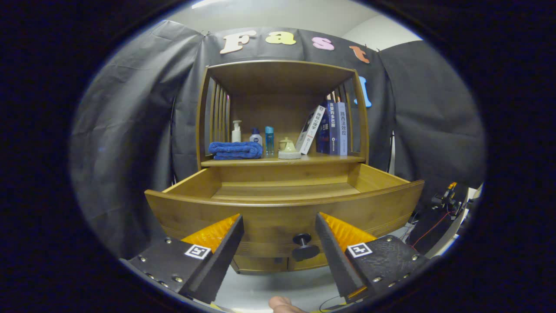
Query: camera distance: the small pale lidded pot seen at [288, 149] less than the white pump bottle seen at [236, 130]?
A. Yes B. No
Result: A
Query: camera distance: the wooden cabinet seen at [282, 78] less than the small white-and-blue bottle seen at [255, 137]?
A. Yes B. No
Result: A
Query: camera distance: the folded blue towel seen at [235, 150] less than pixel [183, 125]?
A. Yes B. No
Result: A
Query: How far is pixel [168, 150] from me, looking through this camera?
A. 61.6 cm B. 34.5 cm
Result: A
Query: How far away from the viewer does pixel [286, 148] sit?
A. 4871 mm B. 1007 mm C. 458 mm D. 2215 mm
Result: C
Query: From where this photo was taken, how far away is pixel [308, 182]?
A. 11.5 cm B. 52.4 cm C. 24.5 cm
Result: B
